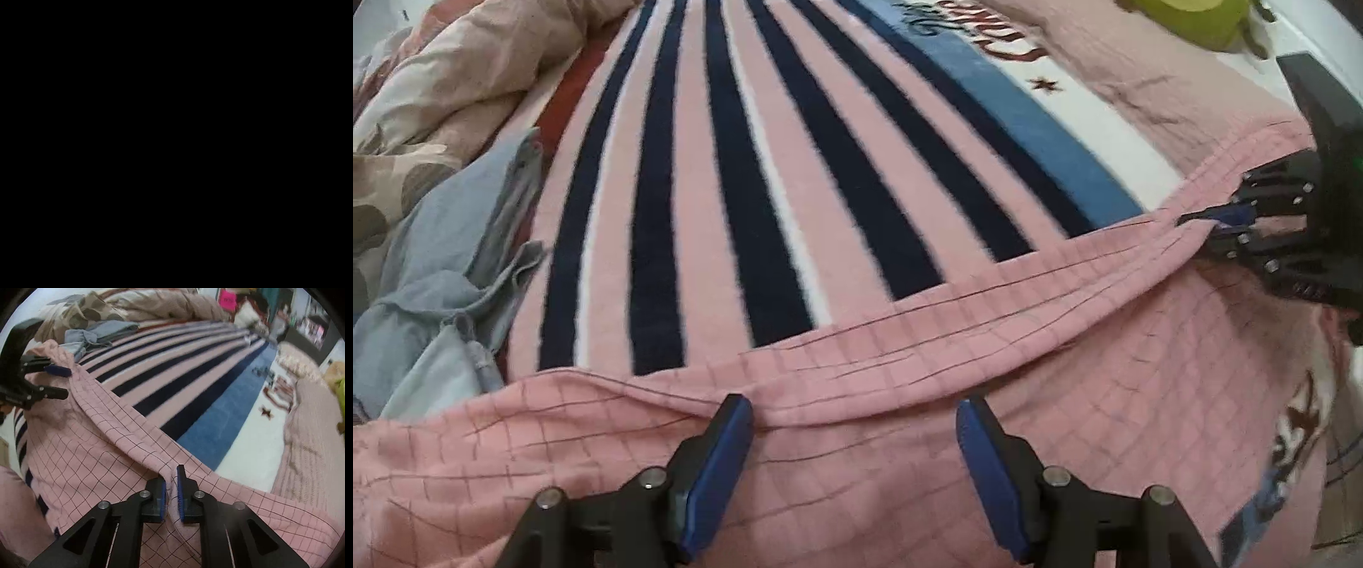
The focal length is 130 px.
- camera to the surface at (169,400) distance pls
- about 228 millimetres
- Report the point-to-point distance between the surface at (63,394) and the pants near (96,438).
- about 96 millimetres
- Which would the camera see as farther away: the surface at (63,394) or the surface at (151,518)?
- the surface at (63,394)
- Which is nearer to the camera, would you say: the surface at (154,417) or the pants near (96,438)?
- the pants near (96,438)
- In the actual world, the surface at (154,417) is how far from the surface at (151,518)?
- about 163 millimetres
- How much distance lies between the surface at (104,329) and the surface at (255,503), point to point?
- about 650 millimetres
